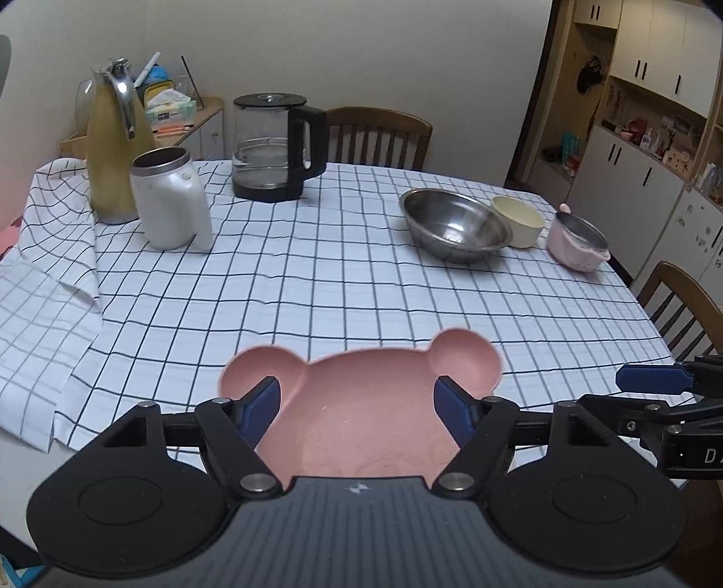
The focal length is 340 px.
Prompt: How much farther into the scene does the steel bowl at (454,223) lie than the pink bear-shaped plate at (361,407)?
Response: Approx. 29.6 cm

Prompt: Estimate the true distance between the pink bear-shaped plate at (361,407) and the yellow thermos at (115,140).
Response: Approx. 50.7 cm

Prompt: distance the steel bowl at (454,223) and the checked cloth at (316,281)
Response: Approx. 28.5 cm

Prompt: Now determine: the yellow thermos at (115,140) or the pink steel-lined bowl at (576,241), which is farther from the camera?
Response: The pink steel-lined bowl

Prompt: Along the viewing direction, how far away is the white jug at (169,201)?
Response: Approx. 36.9 cm

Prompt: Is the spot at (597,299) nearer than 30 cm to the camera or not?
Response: Nope

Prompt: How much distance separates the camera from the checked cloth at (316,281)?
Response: Approx. 42.2 cm

